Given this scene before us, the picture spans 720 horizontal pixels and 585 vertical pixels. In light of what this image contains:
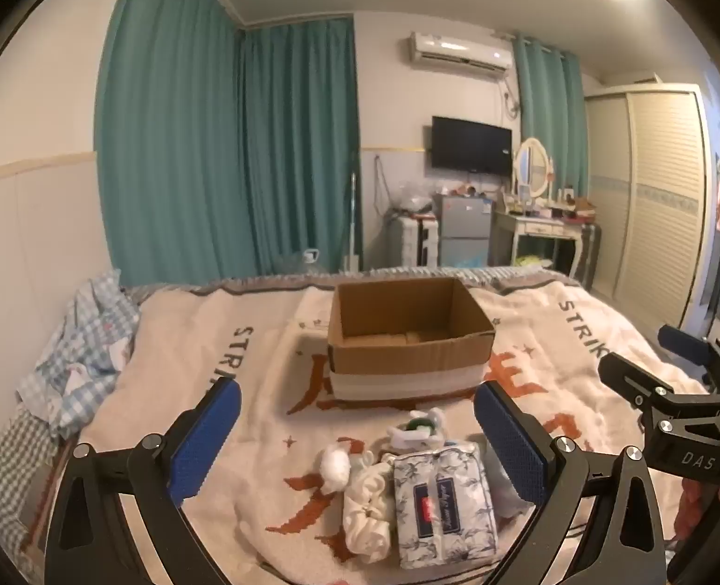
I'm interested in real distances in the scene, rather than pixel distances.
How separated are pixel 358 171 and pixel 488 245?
119.1 centimetres

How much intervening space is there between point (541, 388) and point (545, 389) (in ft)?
0.036

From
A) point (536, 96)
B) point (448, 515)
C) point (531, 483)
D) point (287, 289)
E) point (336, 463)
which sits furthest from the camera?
point (536, 96)

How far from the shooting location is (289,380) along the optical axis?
1.429 ft

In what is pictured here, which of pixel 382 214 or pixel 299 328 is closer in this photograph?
pixel 299 328

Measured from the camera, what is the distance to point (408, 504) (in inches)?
7.79

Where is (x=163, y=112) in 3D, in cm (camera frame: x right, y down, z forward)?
(-89.5, -84.1, 89.4)

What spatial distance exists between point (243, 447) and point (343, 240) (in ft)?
6.932

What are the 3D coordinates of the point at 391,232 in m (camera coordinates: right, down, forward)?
(0.241, -0.455, 2.129)

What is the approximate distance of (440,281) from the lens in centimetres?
50.0

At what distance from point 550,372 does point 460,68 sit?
2.464m

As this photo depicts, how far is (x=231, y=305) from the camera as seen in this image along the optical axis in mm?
631

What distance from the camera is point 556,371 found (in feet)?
1.340

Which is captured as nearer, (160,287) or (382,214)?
(160,287)

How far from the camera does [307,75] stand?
1807 mm

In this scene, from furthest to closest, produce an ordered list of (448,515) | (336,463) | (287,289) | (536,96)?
(536,96)
(287,289)
(336,463)
(448,515)

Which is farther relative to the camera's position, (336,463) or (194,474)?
(336,463)

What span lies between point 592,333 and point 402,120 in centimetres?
209.6

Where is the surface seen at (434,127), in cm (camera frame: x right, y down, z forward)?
(58.4, -128.1, 191.8)

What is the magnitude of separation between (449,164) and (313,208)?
1.148 m

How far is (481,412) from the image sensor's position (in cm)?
10.2

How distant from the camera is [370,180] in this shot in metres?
2.149

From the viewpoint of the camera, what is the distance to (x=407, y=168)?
2105 mm
